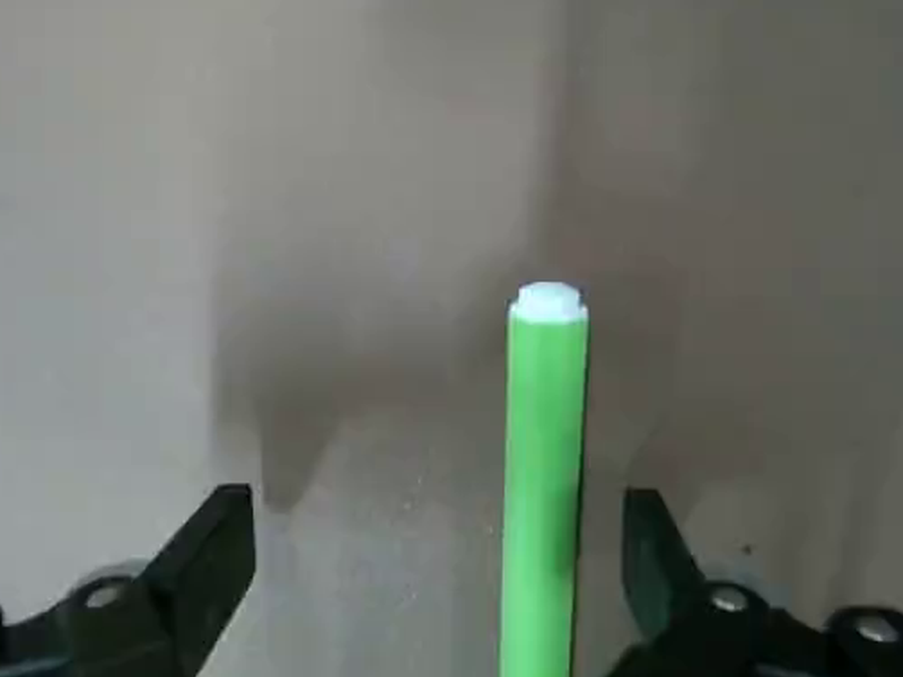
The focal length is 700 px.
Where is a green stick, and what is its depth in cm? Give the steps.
Pixel: (544, 485)
Endpoints: (505, 489), (581, 491)
Apparent size = √((581 - 505)² + (491 - 489)²) = 76 px
Real size ≈ 1.6 cm
Distance = focal length × real size / apparent size = 700 × 1.6 / 76 = 14.7 cm
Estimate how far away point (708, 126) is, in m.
0.13
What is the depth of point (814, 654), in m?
0.09
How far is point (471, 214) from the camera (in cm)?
14.2
